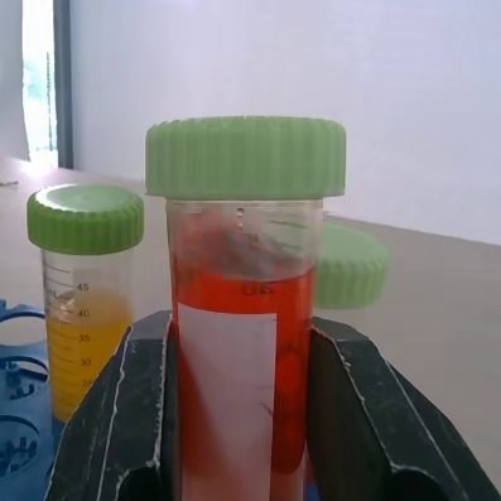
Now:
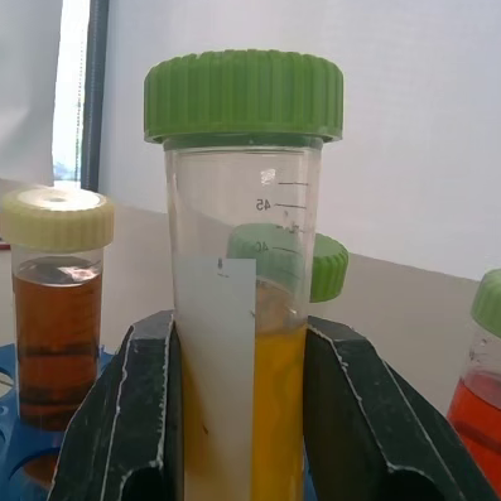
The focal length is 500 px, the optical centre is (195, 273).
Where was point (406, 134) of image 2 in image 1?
[372, 87]
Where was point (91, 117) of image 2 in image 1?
[61, 86]
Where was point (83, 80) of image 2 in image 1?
[50, 47]
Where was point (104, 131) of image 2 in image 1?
[75, 99]
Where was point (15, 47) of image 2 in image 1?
out of view
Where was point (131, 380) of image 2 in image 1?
on the gripper
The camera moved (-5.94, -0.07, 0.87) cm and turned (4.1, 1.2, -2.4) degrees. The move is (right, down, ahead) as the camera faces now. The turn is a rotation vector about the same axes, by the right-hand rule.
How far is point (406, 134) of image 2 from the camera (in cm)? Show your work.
Match in image 1: (372, 87)
Lens distortion: small
Without the rotation = (372, 87) rotated by (-4.1, -1.2, 2.4) degrees = (363, 135)
Shift in x = 363 - 406 = -43 px
Pixels from centre = 363 - 195 = 168 px
Depth = (focal length * move right - pixels from centre * move ahead) / shift = (500 * (-5.94) - 168 * 0.87) / (-43) = (-2970 - 146.16) / (-43) = -3116.16 / (-43) = 72.5 cm
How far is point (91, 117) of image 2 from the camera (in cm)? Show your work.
Match in image 1: (61, 86)
Lens distortion: small
Without the rotation = (61, 86) rotated by (-4.1, -1.2, 2.4) degrees = (60, 119)
Shift in x = 60 - 91 = -31 px
Pixels from centre = 60 - 195 = -135 px
Depth = (focal length * move right - pixels from centre * move ahead) / shift = (500 * (-5.94) - (-135) * 0.87) / (-31) = (-2970 - (-117.45)) / (-31) = -2852.55 / (-31) = 92.0 cm
